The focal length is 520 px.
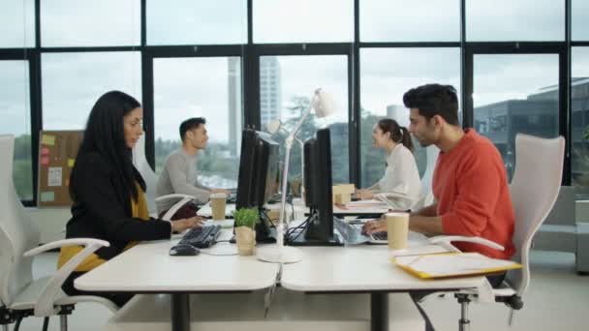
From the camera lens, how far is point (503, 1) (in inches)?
220

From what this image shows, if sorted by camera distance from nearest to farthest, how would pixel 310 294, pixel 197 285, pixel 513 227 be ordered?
pixel 197 285, pixel 310 294, pixel 513 227

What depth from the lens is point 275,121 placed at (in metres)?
2.04

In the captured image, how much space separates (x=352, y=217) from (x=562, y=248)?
204cm

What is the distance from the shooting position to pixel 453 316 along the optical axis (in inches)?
127

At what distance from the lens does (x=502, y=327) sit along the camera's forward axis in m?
2.99

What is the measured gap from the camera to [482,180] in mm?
2107

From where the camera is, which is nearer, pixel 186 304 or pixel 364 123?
pixel 186 304

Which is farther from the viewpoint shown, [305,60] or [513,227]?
[305,60]

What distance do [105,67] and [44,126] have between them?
36.4 inches

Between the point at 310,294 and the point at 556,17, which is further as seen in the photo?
the point at 556,17

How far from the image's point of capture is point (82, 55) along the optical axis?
18.4ft

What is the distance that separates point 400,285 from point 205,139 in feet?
10.7

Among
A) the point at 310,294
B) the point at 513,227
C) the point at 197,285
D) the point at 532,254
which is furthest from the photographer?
the point at 532,254

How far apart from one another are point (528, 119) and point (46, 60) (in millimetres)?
5278

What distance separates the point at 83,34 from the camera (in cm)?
557

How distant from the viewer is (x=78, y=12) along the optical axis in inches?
220

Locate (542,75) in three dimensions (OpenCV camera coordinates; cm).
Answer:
(270, -98, 566)

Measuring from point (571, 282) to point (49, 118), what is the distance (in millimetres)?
5256

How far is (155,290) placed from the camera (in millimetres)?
1380

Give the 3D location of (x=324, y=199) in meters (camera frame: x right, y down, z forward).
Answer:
(0.10, 0.12, 1.83)

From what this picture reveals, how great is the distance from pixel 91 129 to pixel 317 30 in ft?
12.6

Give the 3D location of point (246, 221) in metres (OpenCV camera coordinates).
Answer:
(-0.16, 0.19, 1.77)
